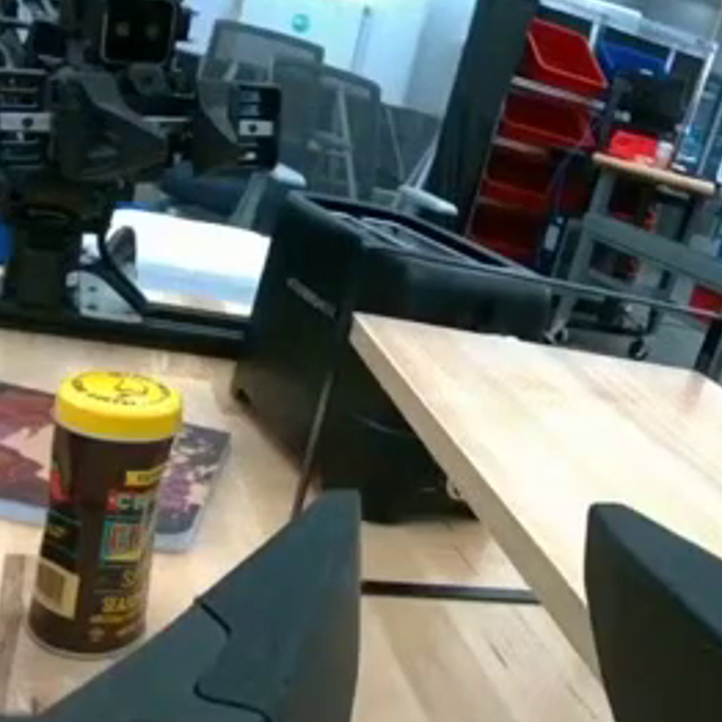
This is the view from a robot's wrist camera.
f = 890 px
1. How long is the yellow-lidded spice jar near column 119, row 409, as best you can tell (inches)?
about 4.6 inches
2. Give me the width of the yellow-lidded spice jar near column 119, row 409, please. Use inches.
about 1.5 inches
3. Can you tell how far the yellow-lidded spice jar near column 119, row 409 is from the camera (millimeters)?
about 335 millimeters
